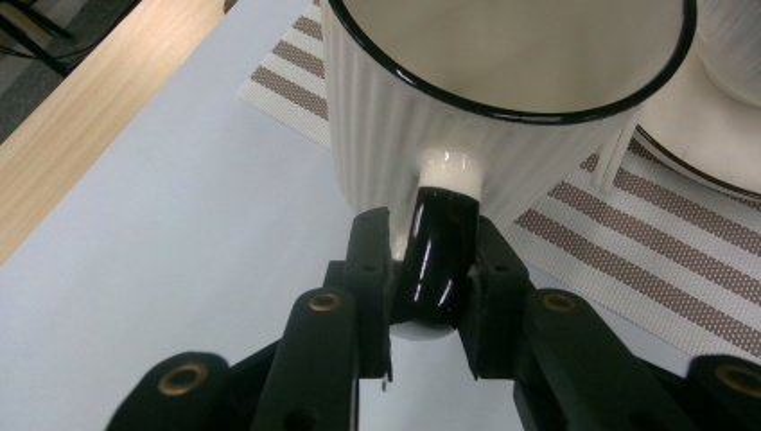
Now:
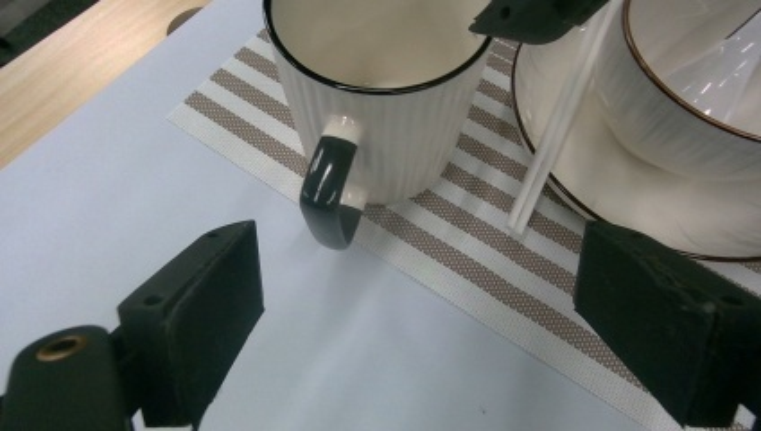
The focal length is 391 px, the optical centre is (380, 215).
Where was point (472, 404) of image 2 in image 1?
hidden
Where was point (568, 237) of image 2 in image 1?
[654, 192]
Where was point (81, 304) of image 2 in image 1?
[182, 275]
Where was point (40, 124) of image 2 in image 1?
[123, 111]
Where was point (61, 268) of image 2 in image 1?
[161, 243]
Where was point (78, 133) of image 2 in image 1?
[158, 117]
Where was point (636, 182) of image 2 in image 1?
[735, 127]
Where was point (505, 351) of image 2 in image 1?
hidden
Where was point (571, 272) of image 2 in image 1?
[658, 228]
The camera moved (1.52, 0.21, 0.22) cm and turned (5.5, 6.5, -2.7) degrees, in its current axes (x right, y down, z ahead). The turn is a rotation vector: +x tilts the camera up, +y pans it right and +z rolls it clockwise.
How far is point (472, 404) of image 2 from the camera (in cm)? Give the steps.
Same point in image 1: hidden, so can't triangulate
Depth by eye ~ 18.0 cm
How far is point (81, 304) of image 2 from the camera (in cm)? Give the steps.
Same point in image 1: (182, 275)
Lens distortion: small
Without the rotation = (182, 275) rotated by (-5.5, -6.5, 2.7) degrees = (114, 308)
Shift in x = 114 - 81 = 33 px
Pixels from centre = 114 - 380 = -266 px
Depth = (focal length * move right - pixels from centre * move ahead) / shift = (391 * 1.52 - (-266) * 0.22) / 33 = (594.32 - (-58.52)) / 33 = 652.84 / 33 = 19.8 cm
